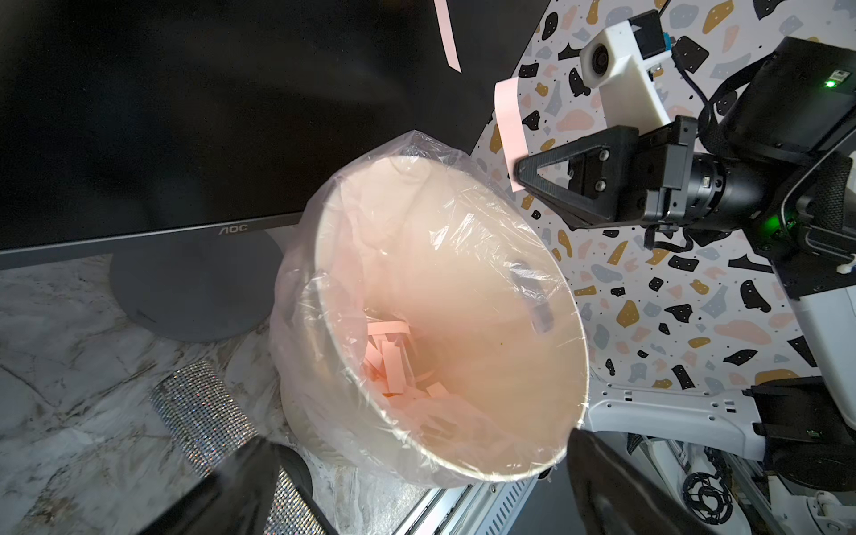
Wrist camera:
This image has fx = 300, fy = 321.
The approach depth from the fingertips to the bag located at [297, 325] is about 7.8 cm.
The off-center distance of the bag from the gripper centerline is 7.1 cm left.
